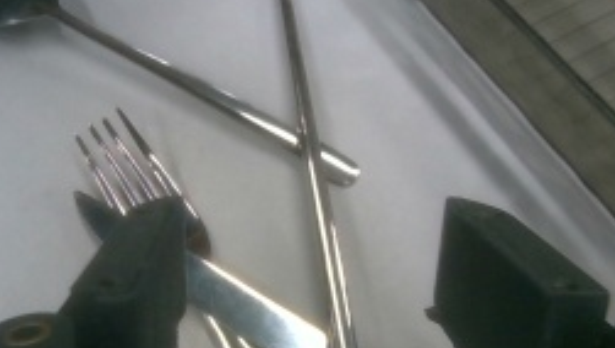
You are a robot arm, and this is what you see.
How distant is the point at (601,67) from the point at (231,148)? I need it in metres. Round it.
0.14 metres.
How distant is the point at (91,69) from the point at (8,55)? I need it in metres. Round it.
0.04 metres.
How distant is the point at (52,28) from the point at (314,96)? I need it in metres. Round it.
0.11 metres.
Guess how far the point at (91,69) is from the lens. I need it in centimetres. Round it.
21 centimetres.
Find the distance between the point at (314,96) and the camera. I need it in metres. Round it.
0.20 metres.
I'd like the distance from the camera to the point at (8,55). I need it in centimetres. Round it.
21 centimetres.
